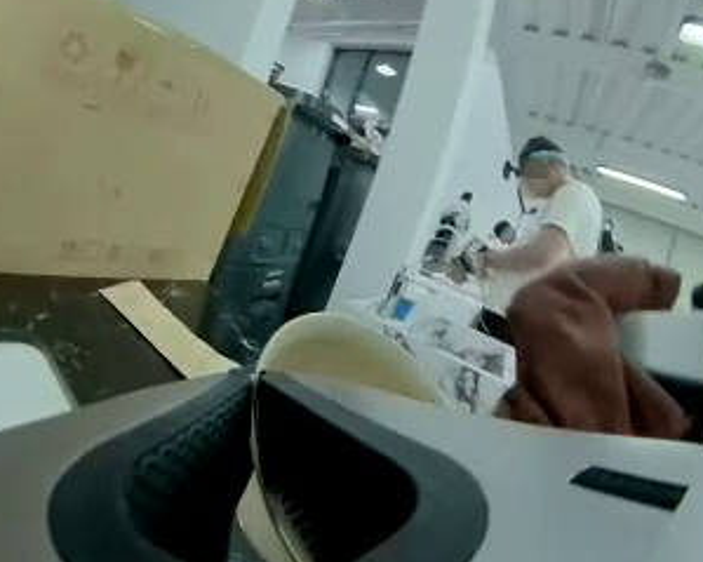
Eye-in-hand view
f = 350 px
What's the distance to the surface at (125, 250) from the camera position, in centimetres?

About 42.4 cm

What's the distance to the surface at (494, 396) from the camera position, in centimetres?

About 84.3 cm

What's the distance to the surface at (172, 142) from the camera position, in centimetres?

About 39.7 cm

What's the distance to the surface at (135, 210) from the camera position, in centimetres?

About 40.4 cm

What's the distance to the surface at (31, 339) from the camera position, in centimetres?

About 22.8 cm

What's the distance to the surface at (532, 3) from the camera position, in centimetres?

About 219.1 cm

